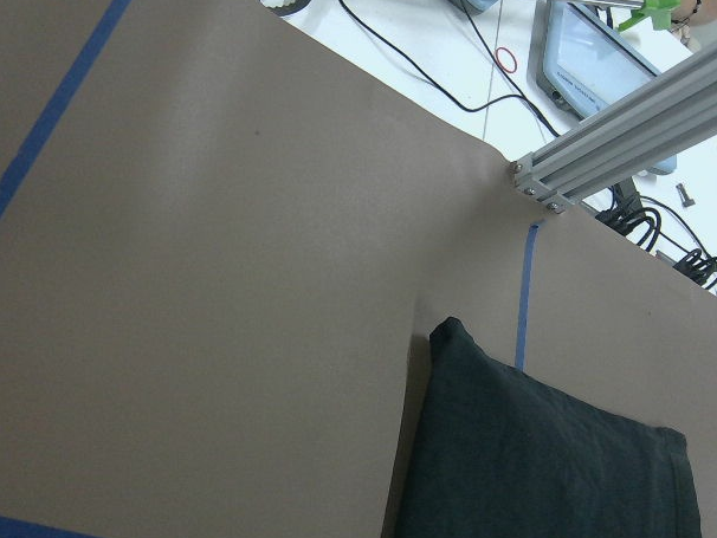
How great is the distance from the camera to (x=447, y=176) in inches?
19.90

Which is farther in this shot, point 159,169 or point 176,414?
point 159,169

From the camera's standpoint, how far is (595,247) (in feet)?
1.930

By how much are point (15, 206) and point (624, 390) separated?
0.532m

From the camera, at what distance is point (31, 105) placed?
0.336 metres

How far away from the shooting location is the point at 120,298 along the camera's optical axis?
0.327 meters

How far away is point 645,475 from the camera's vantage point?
1.645 feet

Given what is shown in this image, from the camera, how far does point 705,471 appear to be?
57.0 cm

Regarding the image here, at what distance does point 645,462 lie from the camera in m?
0.508

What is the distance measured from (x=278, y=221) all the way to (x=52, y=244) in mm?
145

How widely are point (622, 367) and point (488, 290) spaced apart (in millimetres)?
182

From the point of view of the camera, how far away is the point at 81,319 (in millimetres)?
313

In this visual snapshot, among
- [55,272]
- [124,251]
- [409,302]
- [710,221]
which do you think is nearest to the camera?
[55,272]

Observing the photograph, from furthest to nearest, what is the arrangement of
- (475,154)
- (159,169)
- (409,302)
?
(475,154)
(409,302)
(159,169)

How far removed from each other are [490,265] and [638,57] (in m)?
0.679

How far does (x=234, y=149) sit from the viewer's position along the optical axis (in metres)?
0.399

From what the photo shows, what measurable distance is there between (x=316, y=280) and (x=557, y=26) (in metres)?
0.672

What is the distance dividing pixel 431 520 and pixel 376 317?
14.7 centimetres

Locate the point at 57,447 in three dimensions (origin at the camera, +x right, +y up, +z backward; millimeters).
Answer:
(-158, -94, -288)

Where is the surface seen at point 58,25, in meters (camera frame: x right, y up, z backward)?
(-0.196, 0.160, -0.360)

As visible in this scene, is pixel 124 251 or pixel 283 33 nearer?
pixel 124 251

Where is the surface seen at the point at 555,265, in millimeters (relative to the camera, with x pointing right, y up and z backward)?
(195, 3, -545)

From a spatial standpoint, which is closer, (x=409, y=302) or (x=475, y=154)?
(x=409, y=302)
